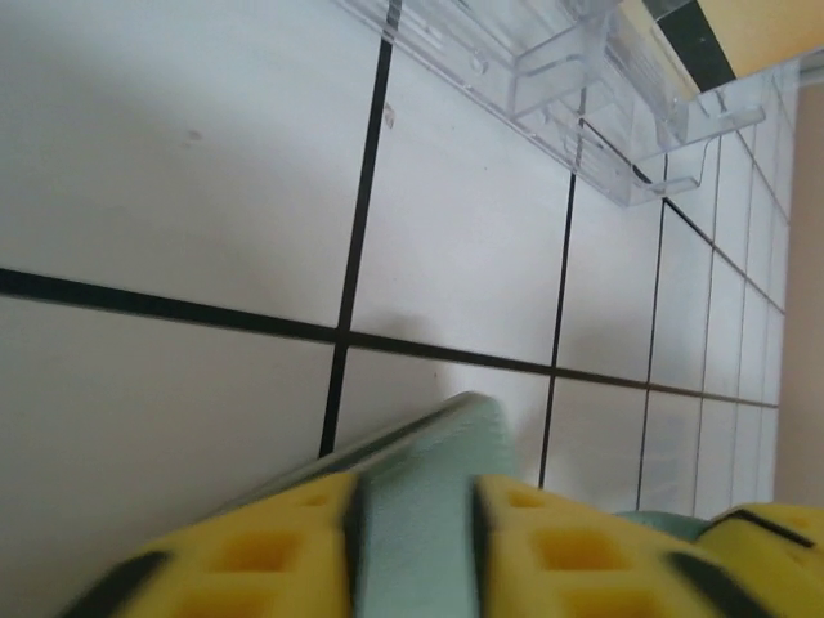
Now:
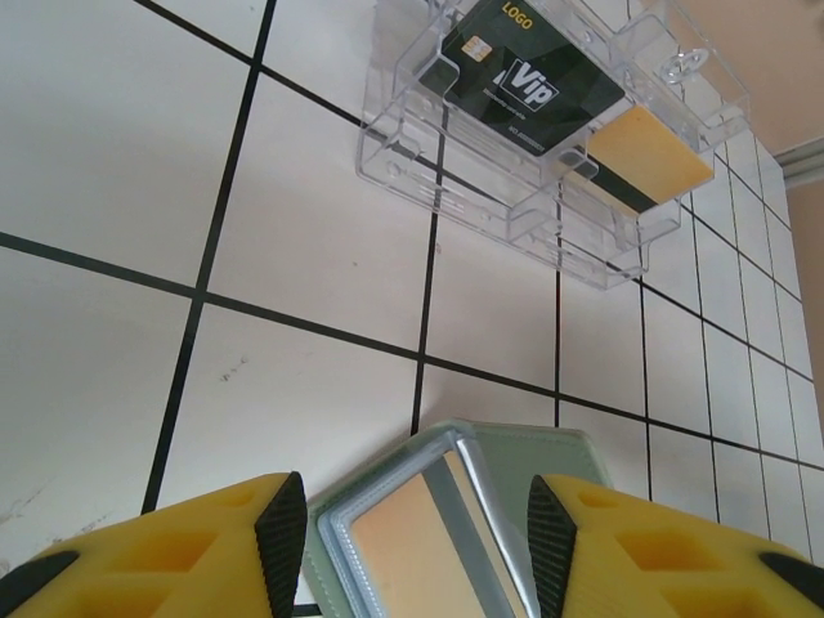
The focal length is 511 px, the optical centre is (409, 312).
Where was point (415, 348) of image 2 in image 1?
[331, 318]
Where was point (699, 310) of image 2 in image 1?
[713, 237]
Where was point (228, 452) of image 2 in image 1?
out of view
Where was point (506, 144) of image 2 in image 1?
out of view
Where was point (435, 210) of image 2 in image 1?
[389, 35]
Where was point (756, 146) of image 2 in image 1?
hidden
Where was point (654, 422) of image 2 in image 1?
[654, 388]
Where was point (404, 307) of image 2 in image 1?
[312, 236]
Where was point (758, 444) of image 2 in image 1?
[736, 393]
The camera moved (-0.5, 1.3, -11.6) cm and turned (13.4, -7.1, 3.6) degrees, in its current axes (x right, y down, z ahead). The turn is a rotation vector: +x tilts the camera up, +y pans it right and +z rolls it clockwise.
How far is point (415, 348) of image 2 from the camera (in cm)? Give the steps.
In image 1: (331, 318)
Lens distortion: small
Corrected for the turn = (331, 318) rotated by (-13.4, 7.1, -3.6) degrees = (398, 442)
Parallax in y = 442 - 348 = 94 px
Pixels from centre = 442 - 312 = 130 px
Depth = (focal length * move down - pixels from centre * move ahead) / parallax = (511 * 1.3 - 130 * (-11.6)) / 94 = (664.3 - (-1508)) / 94 = 2172.3 / 94 = 23.1 cm
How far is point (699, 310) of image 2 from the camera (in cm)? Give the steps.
In image 1: (713, 237)
Lens distortion: small
Corrected for the turn = (713, 237) rotated by (-13.4, 7.1, -3.6) degrees = (800, 333)
Parallax in x = 800 - 699 = 101 px
Pixels from centre = 800 - 409 = 391 px
Depth = (focal length * move right - pixels from centre * move ahead) / parallax = (511 * (-0.5) - 391 * (-11.6)) / 101 = (-255.5 - (-4535.6)) / 101 = 4280.1 / 101 = 42.4 cm
